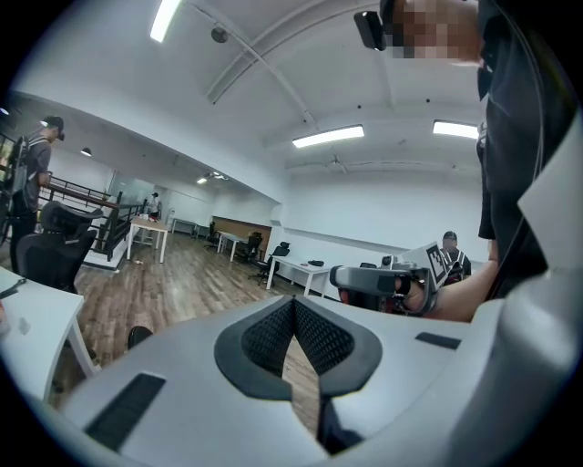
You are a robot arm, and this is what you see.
Query: Which is the more faraway one, the spot at (385, 249) or the spot at (310, 292)?
[A] the spot at (385, 249)
[B] the spot at (310, 292)
Result: [B]
Query: Estimate the distance between the camera and the spot at (277, 110).
[A] 213 cm
[B] 81 cm
[C] 132 cm
Result: [A]
Query: What's the depth to the spot at (327, 108)?
[A] 406 cm
[B] 187 cm
[C] 86 cm
Result: [B]
Query: Tell me the distance from the viewpoint to the spot at (206, 122).
[A] 96 cm
[B] 202 cm
[C] 140 cm
[D] 292 cm
Result: [B]
